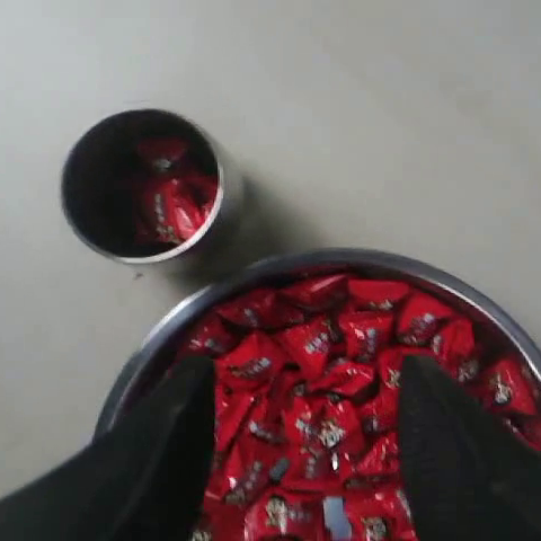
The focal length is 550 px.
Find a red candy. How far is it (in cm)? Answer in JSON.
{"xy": [381, 295], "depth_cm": 27.1}
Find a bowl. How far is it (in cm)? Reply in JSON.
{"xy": [148, 365], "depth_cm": 26.4}
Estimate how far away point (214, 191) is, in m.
0.273
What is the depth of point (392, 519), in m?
0.280
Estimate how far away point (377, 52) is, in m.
0.308
